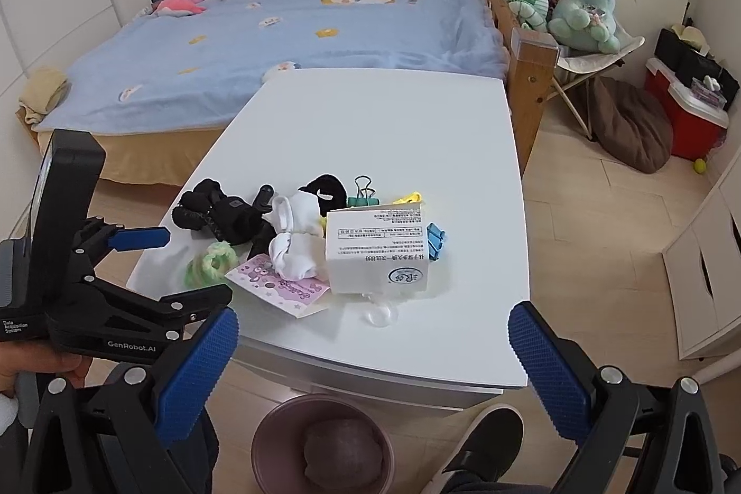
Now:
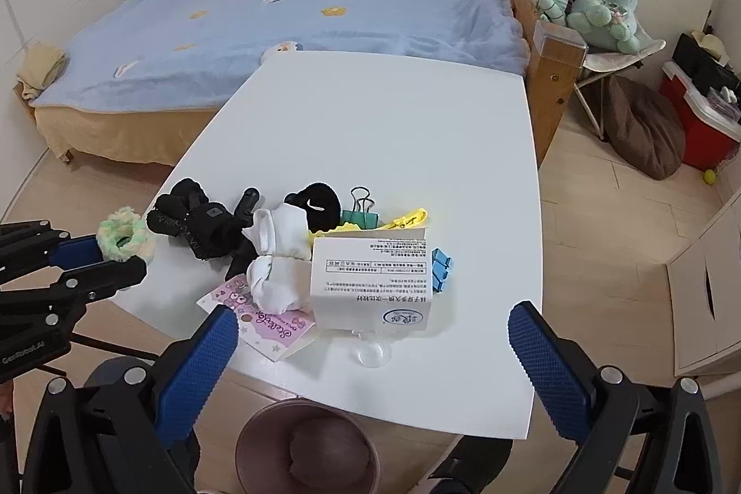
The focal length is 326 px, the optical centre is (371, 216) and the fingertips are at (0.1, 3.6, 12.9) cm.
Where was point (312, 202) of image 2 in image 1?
[321, 191]
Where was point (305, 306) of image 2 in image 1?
[320, 273]
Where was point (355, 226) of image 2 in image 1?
[360, 206]
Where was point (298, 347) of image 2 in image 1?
[316, 309]
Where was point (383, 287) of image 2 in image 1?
[387, 248]
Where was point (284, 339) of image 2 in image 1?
[304, 300]
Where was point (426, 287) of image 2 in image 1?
[423, 246]
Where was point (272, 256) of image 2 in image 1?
[290, 233]
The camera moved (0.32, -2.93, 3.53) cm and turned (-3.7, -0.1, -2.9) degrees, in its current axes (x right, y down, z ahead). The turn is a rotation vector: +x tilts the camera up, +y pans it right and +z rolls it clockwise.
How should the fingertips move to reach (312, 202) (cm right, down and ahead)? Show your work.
In image 1: (321, 191)
Lens distortion: small
Without the rotation = (321, 191) rotated by (3.7, 0.1, 2.9) degrees = (323, 167)
Disparity in y = 167 - 202 = -35 px
Pixels from centre = 167 - 216 = -49 px
Depth = (focal length * move down - pixels from centre * move ahead) / disparity = (326 * (-2.93) - (-49) * 3.53) / (-35) = (-955.18 - (-172.97)) / (-35) = -782.21 / (-35) = 22.3 cm
Right of the camera = (x - centre x) * depth / focal length = (312 - 371) * 22.3 / 326 = -4.0 cm
Down from the camera = (y - centre y) * depth / focal length = (202 - 216) * 22.3 / 326 = -1.0 cm
Offset = (right, down, depth) - fingertips = (-4.0, -1.0, 22.3) - (0.1, 3.6, 12.9) = (-4.1, -4.6, 9.4) cm
Between the fingers? no
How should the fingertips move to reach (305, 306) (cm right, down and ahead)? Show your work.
In image 1: (320, 273)
Lens distortion: small
Without the rotation = (320, 273) rotated by (3.7, 0.1, 2.9) degrees = (319, 249)
Disparity in y = 249 - 306 = -57 px
Pixels from centre = 249 - 216 = 33 px
Depth = (focal length * move down - pixels from centre * move ahead) / disparity = (326 * (-2.93) - 33 * 3.53) / (-57) = (-955.18 - 116.49) / (-57) = -1071.67 / (-57) = 18.8 cm
Right of the camera ≈ -4.0 cm
Down from the camera ≈ 5.4 cm
Offset = (right, down, depth) - fingertips = (-4.0, 5.4, 18.8) - (0.1, 3.6, 12.9) = (-4.1, 1.8, 5.9) cm
Between the fingers? no
